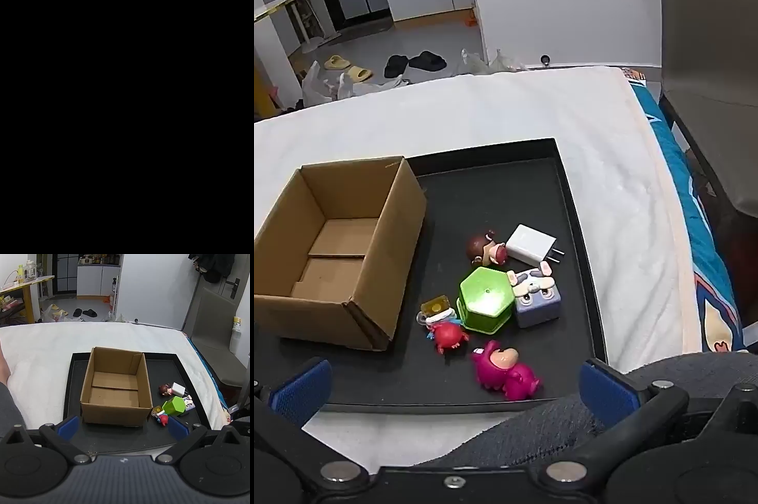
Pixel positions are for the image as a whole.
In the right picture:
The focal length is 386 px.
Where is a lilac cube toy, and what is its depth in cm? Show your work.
Pixel: (535, 299)
Edge pixels: (527, 270), (542, 322)
Span in the image = √((542 - 527)² + (322 - 270)²) = 54 px
Actual span ≈ 5.3 cm
Distance = focal length · actual span / span in the image = 386 · 5.3 / 54 = 37.9 cm
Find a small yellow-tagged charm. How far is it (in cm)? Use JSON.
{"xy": [436, 309], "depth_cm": 38.2}
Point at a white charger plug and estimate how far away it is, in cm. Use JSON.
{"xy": [530, 243], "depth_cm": 41.0}
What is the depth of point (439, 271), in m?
0.44
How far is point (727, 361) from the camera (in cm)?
17.1
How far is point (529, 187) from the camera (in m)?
0.49
